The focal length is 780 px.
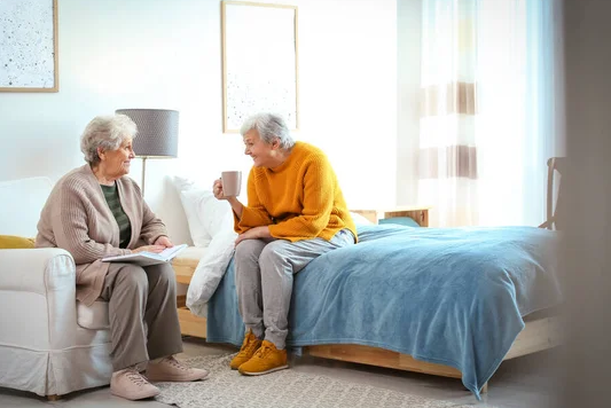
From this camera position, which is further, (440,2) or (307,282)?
(440,2)

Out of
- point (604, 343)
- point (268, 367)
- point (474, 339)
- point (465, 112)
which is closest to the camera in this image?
point (604, 343)

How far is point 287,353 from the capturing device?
3.28m

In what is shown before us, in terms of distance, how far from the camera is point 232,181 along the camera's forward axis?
3093 mm

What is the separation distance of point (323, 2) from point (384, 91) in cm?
79

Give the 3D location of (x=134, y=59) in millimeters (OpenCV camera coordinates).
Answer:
(-959, -814, 4381)

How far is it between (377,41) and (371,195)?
42.7 inches

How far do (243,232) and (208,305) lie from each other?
0.40 m

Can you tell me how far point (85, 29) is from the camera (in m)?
4.17

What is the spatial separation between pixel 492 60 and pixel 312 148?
2.44m

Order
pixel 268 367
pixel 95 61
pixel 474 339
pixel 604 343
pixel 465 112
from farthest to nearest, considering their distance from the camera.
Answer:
pixel 465 112 > pixel 95 61 > pixel 268 367 > pixel 474 339 > pixel 604 343

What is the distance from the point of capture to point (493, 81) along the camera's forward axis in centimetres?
530

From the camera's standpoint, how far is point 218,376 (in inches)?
121

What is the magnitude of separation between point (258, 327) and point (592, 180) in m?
2.99

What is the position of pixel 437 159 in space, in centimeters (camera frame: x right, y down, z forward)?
(95, -32, 561)

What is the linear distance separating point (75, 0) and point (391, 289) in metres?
2.43

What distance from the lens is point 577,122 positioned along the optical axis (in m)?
0.27

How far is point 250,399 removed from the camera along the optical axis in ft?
8.76

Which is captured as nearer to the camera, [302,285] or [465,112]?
[302,285]

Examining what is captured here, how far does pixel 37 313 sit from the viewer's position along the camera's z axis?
2.78m

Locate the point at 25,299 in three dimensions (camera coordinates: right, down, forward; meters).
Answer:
(-1.01, 0.35, 2.82)

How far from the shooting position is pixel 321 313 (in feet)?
10.1
